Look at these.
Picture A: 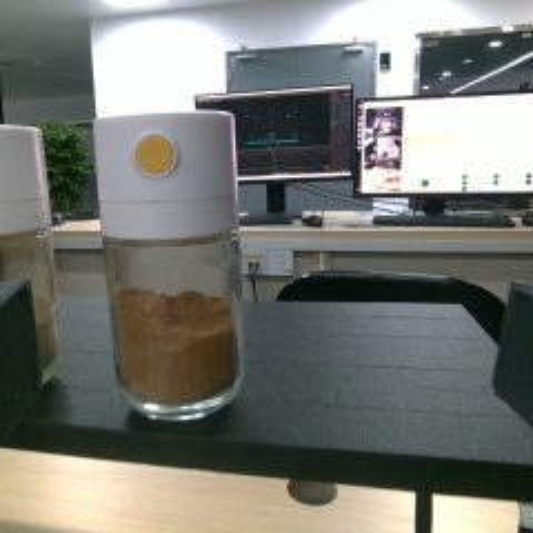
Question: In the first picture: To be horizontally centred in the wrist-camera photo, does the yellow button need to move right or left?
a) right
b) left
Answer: a

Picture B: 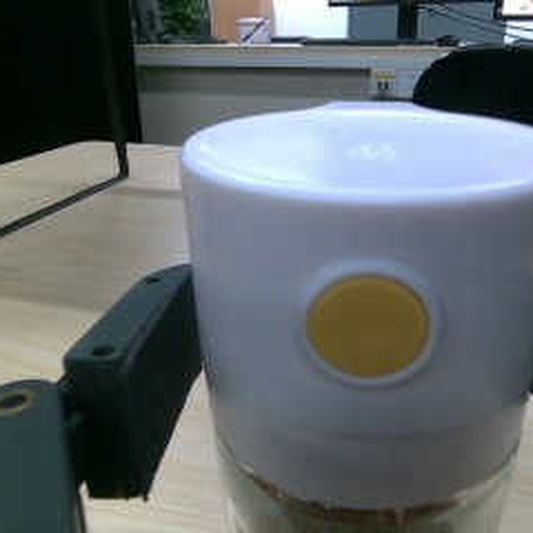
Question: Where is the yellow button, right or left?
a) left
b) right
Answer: b

